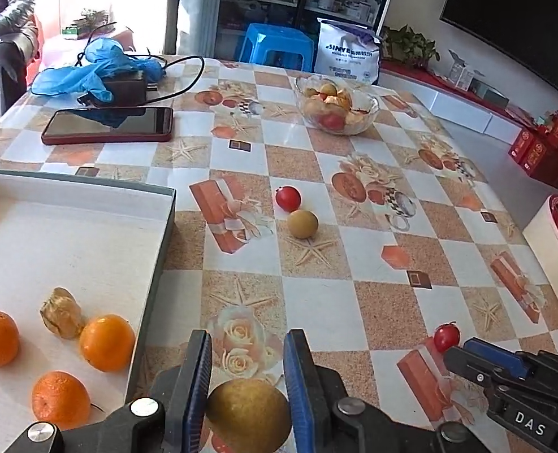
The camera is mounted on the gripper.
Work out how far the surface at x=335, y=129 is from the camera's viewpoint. Close to 18.2 in.
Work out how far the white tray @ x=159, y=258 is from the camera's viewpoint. Close to 8.9 in.
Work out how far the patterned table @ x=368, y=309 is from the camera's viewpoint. Close to 10.8 in.
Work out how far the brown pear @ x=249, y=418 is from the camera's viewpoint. Close to 3.6 in.
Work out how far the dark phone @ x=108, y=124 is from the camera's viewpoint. Close to 14.6 in.
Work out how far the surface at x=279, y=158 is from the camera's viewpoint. Close to 15.7 in.
